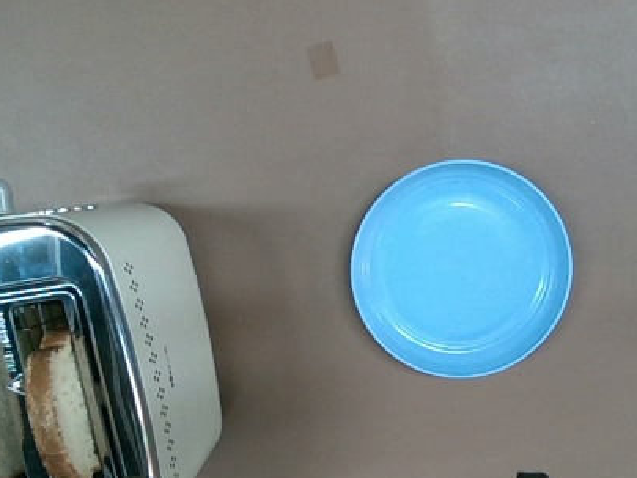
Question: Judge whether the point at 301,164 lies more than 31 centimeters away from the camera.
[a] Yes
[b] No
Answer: [a]

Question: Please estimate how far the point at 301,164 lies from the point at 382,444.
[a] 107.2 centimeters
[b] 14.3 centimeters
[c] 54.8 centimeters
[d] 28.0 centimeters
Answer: [d]

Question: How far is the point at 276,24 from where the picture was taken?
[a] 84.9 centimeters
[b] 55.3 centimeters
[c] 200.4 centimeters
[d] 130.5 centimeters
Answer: [b]

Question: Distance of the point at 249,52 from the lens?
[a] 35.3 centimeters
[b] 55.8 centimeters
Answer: [b]

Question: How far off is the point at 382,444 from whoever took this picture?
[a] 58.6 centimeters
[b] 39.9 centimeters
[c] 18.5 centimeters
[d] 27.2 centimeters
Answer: [a]

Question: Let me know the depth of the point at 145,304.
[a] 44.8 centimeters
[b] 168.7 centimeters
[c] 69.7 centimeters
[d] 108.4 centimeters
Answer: [a]

